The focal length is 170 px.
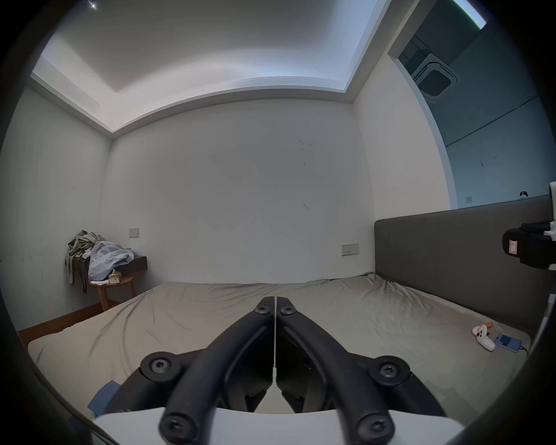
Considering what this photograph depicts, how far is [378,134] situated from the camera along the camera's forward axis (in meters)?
1.197

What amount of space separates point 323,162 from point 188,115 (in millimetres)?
1580

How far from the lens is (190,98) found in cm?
132.5

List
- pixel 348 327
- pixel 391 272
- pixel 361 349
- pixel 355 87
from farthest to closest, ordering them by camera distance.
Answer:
pixel 355 87 → pixel 391 272 → pixel 348 327 → pixel 361 349

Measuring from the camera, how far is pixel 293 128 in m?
1.468

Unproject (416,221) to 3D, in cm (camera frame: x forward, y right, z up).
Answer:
(82.9, 88.6, 1.0)

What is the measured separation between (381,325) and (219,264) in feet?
4.198

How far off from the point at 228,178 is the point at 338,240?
1.135 metres

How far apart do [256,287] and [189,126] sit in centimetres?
176.5

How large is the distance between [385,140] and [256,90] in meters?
1.329

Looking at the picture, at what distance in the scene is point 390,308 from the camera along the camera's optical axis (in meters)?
0.699

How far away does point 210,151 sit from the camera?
1.443 m

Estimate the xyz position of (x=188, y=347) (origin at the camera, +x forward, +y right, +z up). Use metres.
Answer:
(0.481, -0.357, -0.499)

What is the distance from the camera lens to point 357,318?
678 millimetres

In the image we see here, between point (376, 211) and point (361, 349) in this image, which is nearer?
point (361, 349)

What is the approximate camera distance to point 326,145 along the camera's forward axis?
1460 millimetres

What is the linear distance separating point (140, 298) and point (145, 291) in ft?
2.200

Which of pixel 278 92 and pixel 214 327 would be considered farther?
pixel 278 92

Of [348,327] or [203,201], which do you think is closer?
[348,327]

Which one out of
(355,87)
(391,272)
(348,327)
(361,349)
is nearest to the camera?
(361,349)

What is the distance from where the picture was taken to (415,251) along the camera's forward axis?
83.7 centimetres

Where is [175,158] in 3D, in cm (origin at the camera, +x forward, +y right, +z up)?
(143.3, -105.1, 65.8)

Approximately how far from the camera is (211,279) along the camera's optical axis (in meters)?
1.367
